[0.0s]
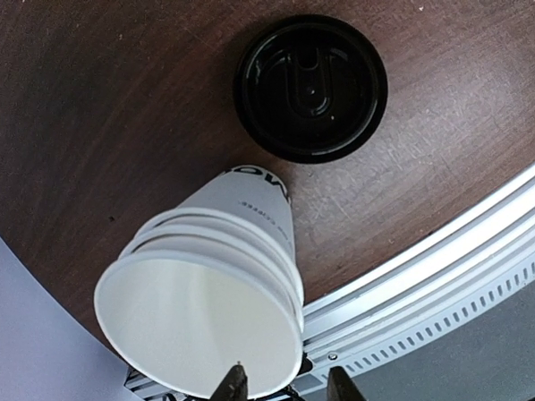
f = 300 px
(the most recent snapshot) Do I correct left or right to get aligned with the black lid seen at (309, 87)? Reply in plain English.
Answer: The answer is right.
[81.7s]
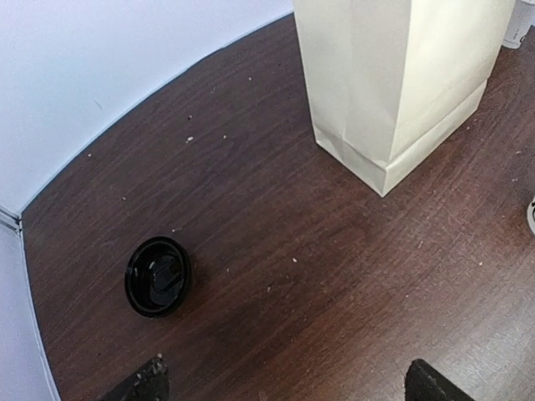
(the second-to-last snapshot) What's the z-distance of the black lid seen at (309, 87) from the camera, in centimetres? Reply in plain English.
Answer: Maybe 17.4 centimeters.
